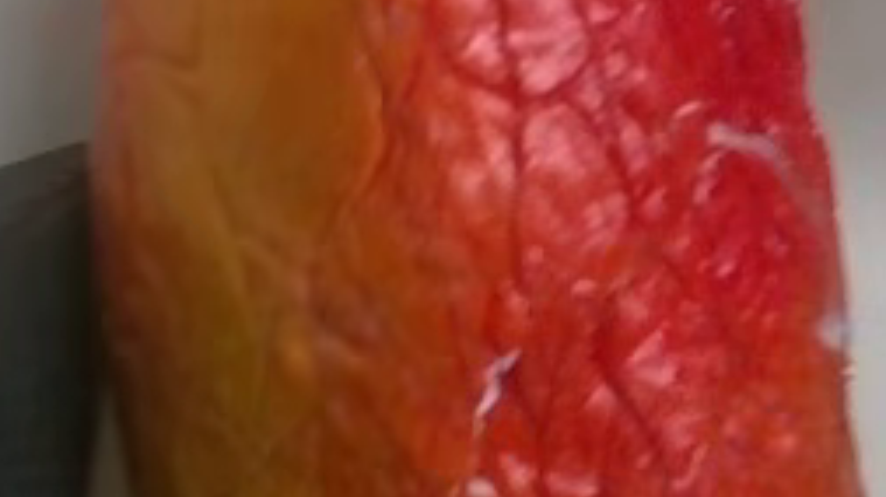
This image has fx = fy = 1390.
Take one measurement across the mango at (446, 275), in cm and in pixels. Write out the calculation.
True size ≈ 4.1 cm
Endpoints: (105, 315), (839, 231)
Size in the image = √((839 − 105)² + (315 − 231)²) = 739 px
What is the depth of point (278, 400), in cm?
6.8
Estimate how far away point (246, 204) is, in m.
0.070
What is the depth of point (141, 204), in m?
0.074
